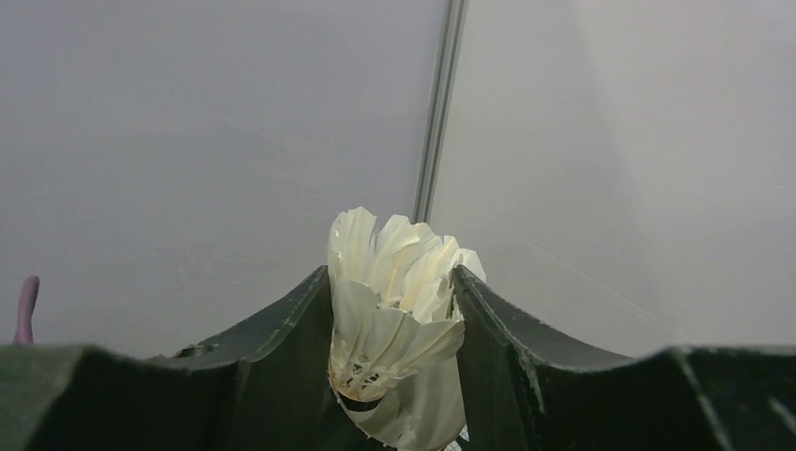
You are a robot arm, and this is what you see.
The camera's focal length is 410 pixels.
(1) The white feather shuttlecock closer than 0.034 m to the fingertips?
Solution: Yes.
